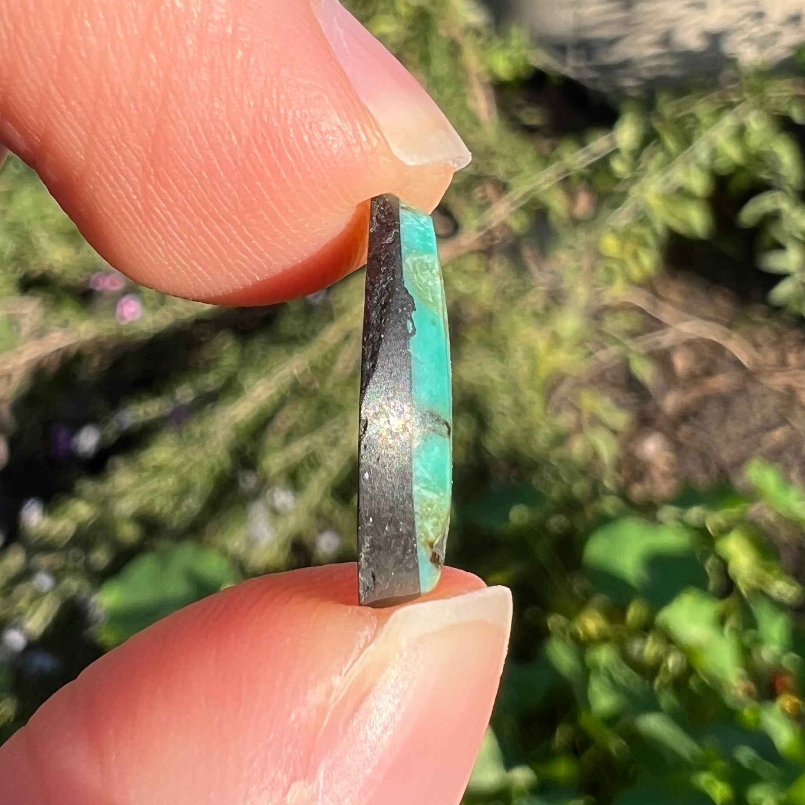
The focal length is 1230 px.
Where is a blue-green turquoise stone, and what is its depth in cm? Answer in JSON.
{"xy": [402, 408], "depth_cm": 4.9}
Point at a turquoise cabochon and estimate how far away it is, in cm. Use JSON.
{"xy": [428, 390], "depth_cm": 5.0}
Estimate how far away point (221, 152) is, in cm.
6.0
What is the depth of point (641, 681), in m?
0.066
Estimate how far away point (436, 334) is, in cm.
5.1
